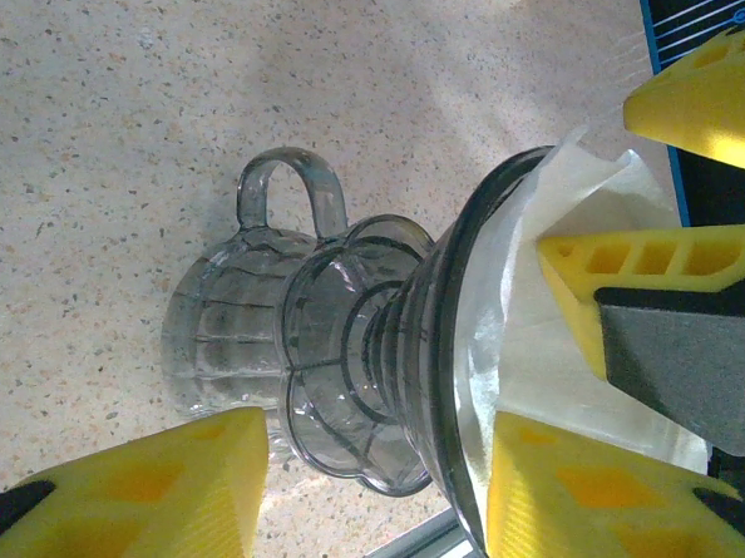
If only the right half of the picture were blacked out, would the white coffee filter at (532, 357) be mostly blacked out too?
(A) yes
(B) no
(A)

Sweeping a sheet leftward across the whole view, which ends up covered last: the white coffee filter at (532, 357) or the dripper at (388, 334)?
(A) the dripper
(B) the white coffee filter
(A)

